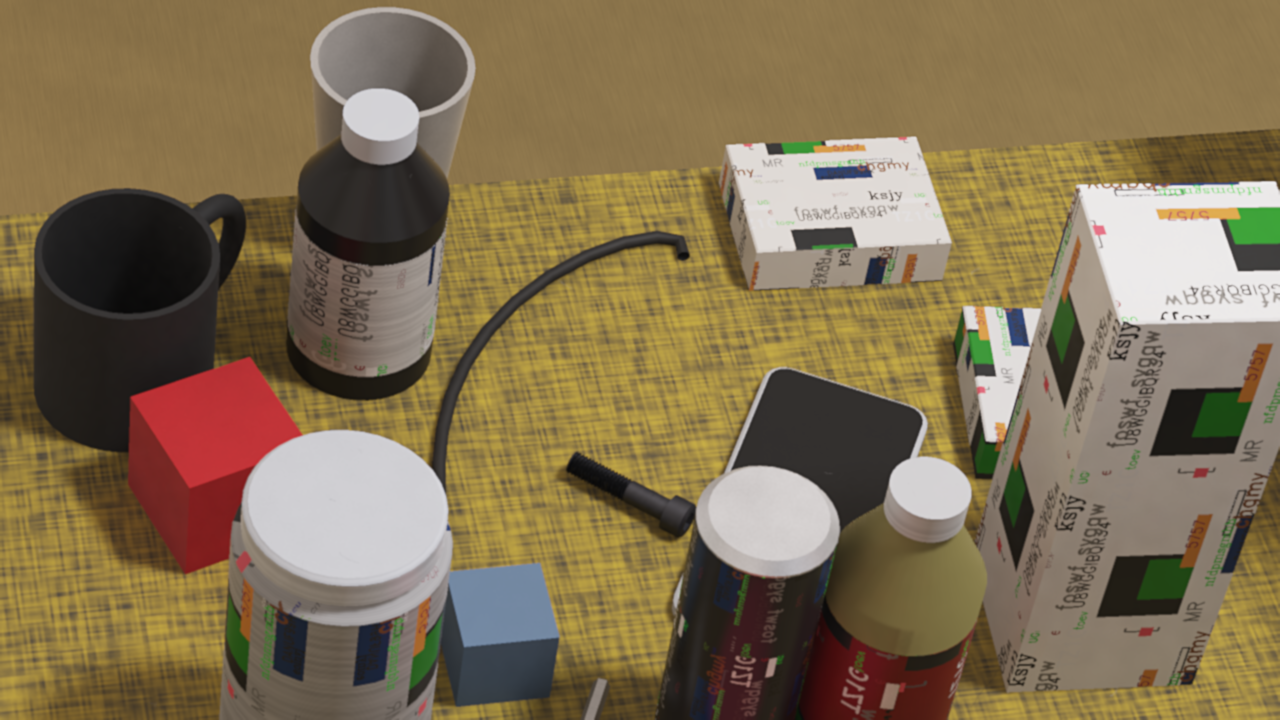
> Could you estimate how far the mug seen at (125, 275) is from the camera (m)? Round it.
1.6
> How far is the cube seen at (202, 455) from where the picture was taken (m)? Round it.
1.5
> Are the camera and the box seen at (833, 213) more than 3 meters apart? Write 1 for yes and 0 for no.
0
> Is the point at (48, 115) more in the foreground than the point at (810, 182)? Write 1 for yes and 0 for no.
0
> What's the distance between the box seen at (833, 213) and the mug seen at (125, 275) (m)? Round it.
0.3
